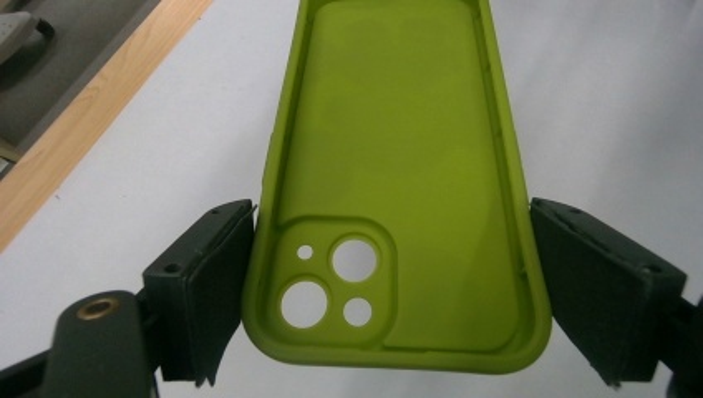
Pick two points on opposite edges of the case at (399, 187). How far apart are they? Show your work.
Actual span ≈ 6.8 cm
Edges: (262, 187), (524, 187)
Apparent span = 524 - 262 = 262 px
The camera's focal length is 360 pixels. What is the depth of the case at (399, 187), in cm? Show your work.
Depth = focal length · actual span / apparent span = 360 · 6.8 / 262 = 9.3 cm
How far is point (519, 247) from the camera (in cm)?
8.6
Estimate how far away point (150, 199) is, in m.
0.285
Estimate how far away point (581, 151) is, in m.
0.228
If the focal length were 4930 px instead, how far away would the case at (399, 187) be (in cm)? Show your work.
Depth = focal length · actual span / apparent span = 4930 · 6.8 / 262 = 128.0 cm
